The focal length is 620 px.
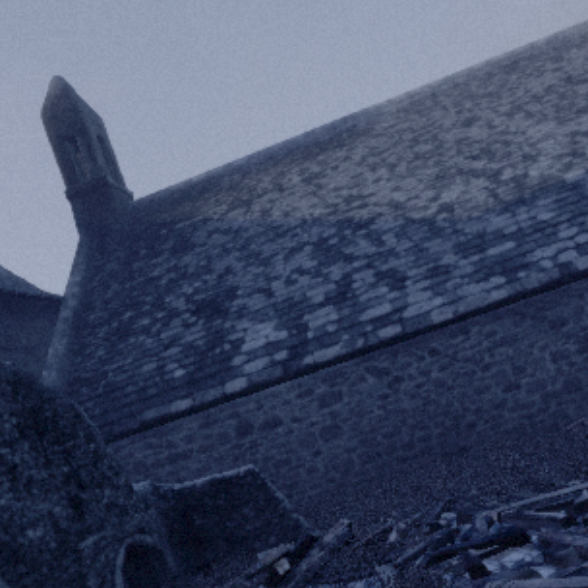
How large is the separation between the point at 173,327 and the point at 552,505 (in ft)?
29.3

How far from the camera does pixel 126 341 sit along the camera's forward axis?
550 inches

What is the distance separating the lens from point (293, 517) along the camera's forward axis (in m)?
8.98

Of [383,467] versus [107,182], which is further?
[107,182]

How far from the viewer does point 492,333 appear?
1132 centimetres

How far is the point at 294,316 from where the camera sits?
12702 mm

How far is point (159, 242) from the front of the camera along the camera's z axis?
661 inches

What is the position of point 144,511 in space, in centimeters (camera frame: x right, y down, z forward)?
(-212, 309, 838)

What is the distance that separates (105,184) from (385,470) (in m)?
11.8

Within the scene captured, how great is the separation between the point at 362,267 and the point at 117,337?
227 inches

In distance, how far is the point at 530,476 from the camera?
28.3 feet

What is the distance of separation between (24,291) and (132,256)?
382cm

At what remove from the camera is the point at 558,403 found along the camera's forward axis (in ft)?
36.3

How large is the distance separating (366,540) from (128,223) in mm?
12873

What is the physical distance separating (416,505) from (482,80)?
1286cm

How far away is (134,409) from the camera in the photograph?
39.9 ft

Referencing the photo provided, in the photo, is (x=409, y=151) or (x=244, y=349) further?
(x=409, y=151)

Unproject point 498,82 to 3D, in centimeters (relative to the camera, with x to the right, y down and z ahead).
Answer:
(537, -534, 1750)

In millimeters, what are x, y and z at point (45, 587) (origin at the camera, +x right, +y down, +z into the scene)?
(-2569, 3023, 5972)

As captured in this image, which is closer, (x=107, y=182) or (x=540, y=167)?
(x=540, y=167)

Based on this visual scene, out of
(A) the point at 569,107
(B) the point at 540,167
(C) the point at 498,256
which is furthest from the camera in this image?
(A) the point at 569,107

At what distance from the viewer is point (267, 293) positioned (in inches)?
535

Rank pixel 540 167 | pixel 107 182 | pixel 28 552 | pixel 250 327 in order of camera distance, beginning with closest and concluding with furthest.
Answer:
pixel 28 552 → pixel 250 327 → pixel 540 167 → pixel 107 182
